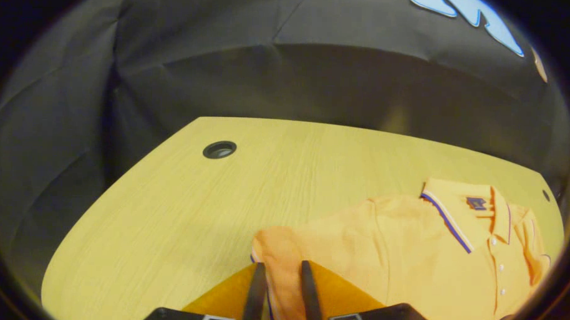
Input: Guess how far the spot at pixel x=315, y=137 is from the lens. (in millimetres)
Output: 339
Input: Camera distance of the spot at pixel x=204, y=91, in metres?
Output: 0.458
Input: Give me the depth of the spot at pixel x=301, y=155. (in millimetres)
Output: 292
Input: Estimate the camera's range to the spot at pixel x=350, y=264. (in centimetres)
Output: 14.4
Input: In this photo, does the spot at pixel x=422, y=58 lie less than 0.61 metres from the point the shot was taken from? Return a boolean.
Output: true
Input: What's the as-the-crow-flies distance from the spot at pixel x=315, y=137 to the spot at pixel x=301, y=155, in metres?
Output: 0.066
